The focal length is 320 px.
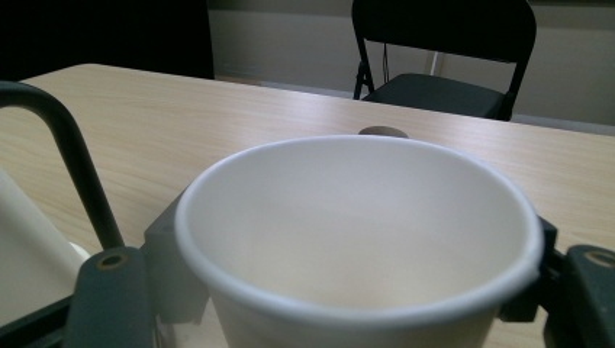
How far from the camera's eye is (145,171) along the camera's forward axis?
27.0 cm

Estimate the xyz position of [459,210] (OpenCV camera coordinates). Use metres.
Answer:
(0.042, 0.010, 0.087)

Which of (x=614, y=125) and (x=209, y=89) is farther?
(x=614, y=125)

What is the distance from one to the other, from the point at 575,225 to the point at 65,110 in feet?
0.924

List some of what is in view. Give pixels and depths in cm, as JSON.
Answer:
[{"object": "white paper cup", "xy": [358, 239], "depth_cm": 10.5}]

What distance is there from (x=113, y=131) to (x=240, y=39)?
138.1cm

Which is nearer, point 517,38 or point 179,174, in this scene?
point 179,174

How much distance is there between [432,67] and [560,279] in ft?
4.509

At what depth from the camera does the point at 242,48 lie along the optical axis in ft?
5.189

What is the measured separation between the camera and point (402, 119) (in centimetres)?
34.7

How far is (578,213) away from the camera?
222mm

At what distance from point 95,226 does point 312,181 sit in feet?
0.232

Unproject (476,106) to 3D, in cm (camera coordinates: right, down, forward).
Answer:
(48.8, -19.3, 90.3)

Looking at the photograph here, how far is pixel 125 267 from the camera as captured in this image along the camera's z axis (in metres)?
0.060

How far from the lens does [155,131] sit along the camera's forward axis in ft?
1.087

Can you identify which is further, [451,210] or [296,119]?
[296,119]

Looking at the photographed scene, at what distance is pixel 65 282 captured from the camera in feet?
0.323

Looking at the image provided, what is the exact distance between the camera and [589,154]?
0.285 metres
